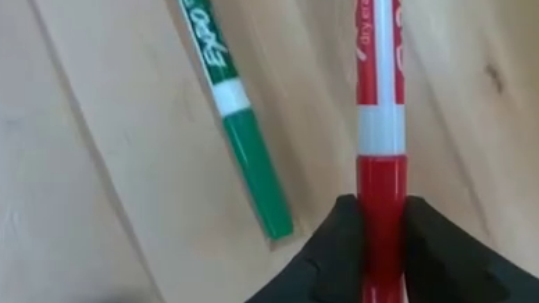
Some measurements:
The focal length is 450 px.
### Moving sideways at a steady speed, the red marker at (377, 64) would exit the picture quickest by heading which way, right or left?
Right

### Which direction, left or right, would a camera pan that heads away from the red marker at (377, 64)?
Left

